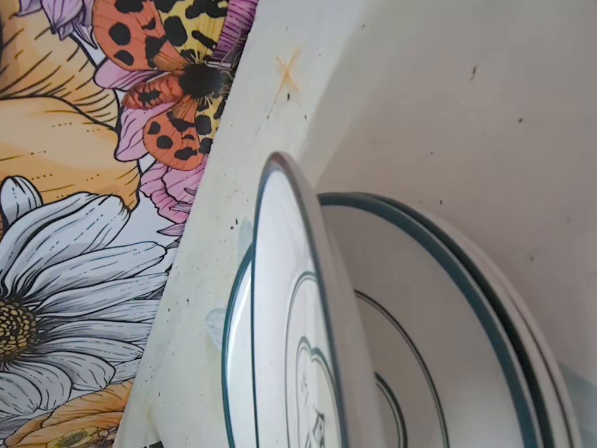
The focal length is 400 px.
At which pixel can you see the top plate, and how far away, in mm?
[297,337], 183 mm

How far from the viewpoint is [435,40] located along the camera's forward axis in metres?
0.159

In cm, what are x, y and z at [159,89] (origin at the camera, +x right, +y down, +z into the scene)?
(-8.9, -8.3, 31.6)

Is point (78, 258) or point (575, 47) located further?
point (78, 258)

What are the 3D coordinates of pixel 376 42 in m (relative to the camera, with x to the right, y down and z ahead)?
(0.036, -0.073, 0.186)

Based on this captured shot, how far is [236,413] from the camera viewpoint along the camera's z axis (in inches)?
8.77

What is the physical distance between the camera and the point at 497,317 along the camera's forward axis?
0.329 feet

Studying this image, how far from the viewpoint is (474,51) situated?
14.4 cm

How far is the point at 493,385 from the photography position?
0.098 meters

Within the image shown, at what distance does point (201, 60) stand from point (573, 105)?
0.256 m

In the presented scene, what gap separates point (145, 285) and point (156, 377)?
0.087 m

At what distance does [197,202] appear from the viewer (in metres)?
0.344

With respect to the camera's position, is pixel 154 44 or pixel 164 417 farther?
pixel 164 417

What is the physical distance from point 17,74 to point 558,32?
28.5 cm

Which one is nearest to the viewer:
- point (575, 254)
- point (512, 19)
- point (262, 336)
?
point (575, 254)

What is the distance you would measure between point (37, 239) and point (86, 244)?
31 mm

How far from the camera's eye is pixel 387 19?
180 millimetres

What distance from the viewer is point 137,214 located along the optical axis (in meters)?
0.380
